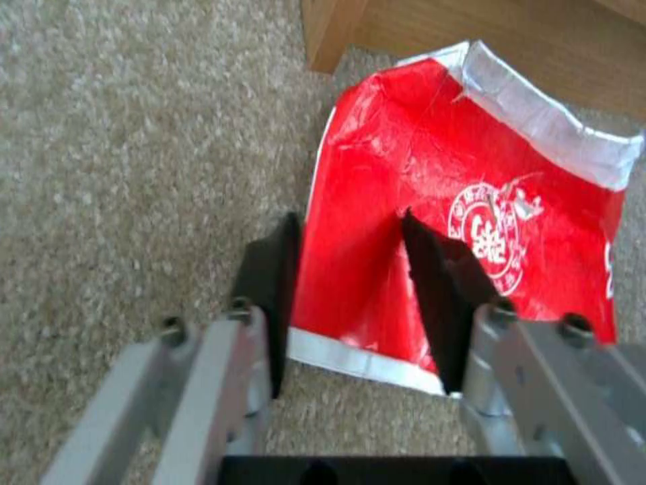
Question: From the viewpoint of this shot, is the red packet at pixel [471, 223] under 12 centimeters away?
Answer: No

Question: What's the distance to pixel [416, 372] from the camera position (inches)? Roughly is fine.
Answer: 5

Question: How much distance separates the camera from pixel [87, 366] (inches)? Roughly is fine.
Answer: 4

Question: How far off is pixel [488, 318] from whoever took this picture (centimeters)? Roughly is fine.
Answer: 8

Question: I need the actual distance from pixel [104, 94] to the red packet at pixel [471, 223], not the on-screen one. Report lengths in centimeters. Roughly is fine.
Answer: 16

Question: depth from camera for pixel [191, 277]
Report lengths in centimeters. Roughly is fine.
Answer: 12

